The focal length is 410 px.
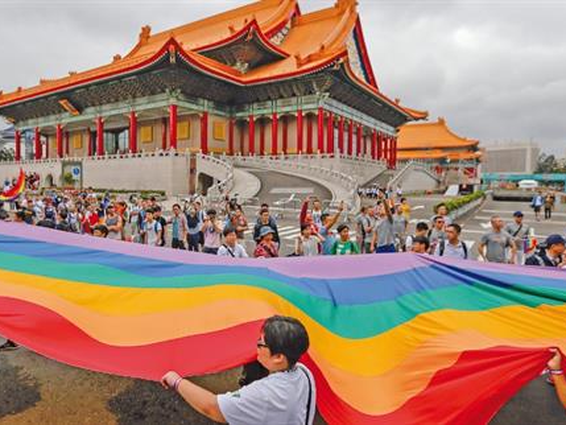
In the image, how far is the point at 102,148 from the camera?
34.1 m

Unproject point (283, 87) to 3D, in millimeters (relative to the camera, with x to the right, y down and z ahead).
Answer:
(-84, -9682, 31925)

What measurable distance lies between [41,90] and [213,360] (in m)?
40.3

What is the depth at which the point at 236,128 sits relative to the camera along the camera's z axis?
3555 centimetres

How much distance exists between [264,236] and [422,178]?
130 feet

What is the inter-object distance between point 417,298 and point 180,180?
1036 inches

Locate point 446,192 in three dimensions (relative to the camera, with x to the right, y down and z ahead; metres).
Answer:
(15.90, -2.03, 42.09)

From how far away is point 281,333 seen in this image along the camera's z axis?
1.89 meters

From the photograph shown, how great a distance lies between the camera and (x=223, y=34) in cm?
3484

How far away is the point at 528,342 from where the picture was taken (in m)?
2.66

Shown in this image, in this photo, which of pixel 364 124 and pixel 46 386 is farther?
pixel 364 124

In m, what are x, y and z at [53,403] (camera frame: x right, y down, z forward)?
(-2.19, 1.82, 3.71)

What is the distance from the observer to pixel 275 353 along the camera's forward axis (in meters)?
1.88

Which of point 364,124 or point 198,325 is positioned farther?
point 364,124

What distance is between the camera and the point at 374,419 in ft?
7.47

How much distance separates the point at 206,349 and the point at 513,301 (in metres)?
2.30

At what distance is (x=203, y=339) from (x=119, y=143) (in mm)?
40886

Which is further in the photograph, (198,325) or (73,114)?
(73,114)

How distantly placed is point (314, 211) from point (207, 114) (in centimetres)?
2439

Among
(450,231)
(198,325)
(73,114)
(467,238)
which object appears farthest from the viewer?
(73,114)

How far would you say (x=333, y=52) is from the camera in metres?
30.9

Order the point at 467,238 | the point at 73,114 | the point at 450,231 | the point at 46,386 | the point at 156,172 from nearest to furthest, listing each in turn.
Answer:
the point at 46,386 → the point at 450,231 → the point at 467,238 → the point at 156,172 → the point at 73,114

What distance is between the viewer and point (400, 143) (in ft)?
209
